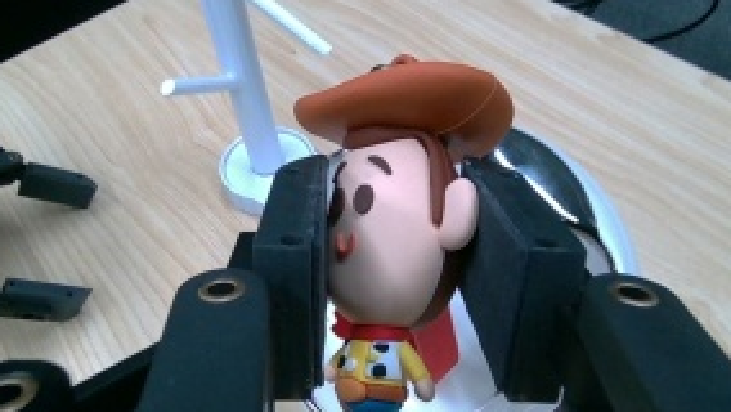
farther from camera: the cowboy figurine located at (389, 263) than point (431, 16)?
no
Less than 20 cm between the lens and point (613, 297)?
yes
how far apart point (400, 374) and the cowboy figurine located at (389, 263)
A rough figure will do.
2 cm
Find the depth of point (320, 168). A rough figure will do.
10 cm
